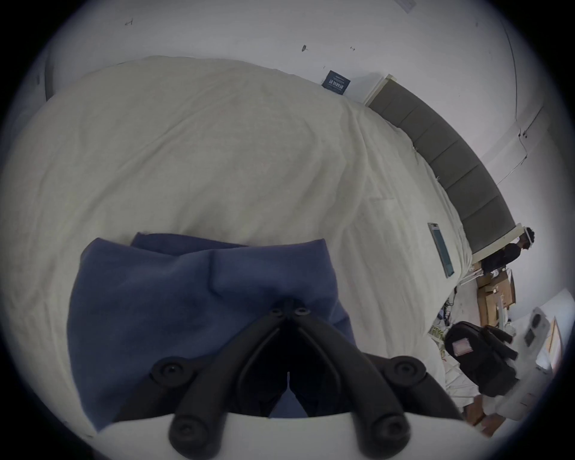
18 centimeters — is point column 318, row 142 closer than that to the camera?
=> No
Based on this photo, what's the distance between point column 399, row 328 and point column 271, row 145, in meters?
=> 0.315
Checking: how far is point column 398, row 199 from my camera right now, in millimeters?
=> 324
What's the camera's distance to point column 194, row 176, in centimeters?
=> 15.5
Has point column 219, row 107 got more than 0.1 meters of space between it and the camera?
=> Yes
